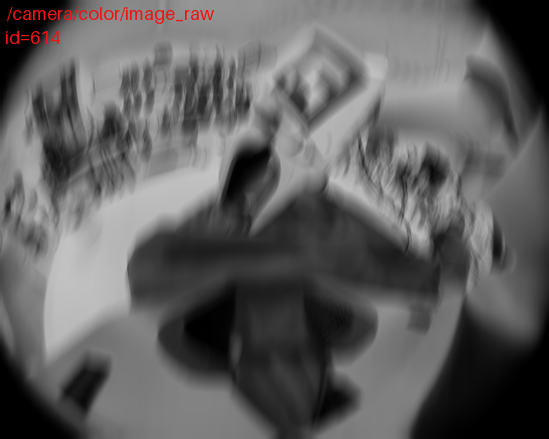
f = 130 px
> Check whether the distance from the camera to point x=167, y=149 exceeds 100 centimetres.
yes
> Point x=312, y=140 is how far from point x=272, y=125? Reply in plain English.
Around 4.1 centimetres.
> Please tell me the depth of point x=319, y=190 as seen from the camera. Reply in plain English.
Maybe 23.3 centimetres.
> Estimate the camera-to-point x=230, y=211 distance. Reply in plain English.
That's 17.6 centimetres.
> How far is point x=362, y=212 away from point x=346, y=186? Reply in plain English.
It's about 15.3 centimetres.
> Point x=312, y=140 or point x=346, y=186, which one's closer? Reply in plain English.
Point x=312, y=140 is closer to the camera.
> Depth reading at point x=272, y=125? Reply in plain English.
Approximately 9.8 centimetres.
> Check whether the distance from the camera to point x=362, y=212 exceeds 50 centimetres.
no
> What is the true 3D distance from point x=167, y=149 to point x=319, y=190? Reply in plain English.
I get 335.4 centimetres.
